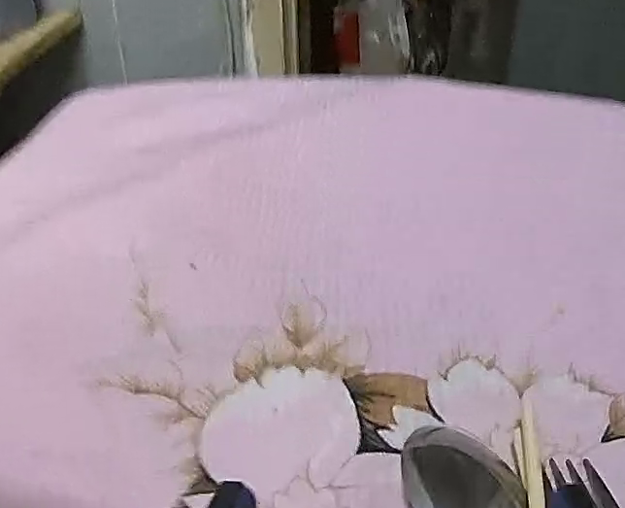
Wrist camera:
1. Estimate the distance that separates pixel x=343, y=451 and pixel x=543, y=467. (in mm)
65
2. Depth reading at pixel x=504, y=184? (in mm)
299
3. How far does pixel x=608, y=449 lie from the point of view of this shot? (in mm)
174
